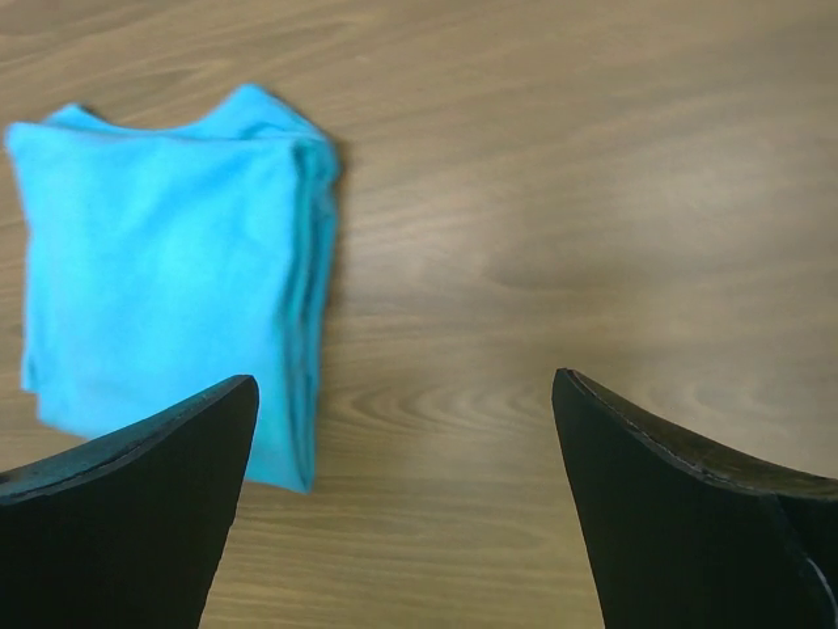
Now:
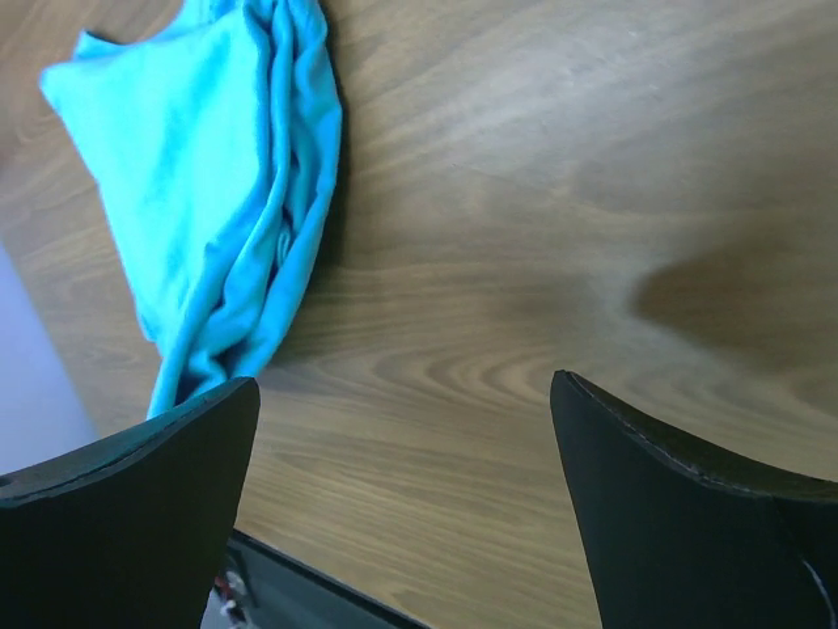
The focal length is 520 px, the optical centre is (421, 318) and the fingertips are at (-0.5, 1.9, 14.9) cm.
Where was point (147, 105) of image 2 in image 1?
[140, 184]
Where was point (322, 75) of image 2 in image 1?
[332, 194]
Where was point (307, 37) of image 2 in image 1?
[328, 168]
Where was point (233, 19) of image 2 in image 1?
[265, 145]
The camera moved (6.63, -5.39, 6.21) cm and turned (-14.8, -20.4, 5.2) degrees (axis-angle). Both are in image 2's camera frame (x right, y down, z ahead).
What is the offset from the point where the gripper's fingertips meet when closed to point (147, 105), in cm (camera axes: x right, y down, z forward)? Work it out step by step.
Match in image 1: (140, 184)
Lens distortion: small
With the camera's turn undone = (140, 184) rotated by (14.8, 20.4, -5.2) degrees = (318, 72)
Parallax in x = 318 − 147 = 171 px
Pixels from centre = 318 − 421 = -103 px
Depth = (focal length × move right − pixels from centre × move ahead) ÷ parallax = (520 × 6.63 − (-103) × 6.21) ÷ 171 = (3447.6 − (-639.63)) ÷ 171 = 4087.23 ÷ 171 = 23.9 cm
Right of the camera ≈ -12.8 cm
Down from the camera ≈ -9.9 cm
From the fingertips = (right, down, depth) − fingertips = (-12.8, -9.9, 23.9) − (-0.5, 1.9, 14.9) = (-12.3, -11.8, 9.0) cm
Between the fingers? no
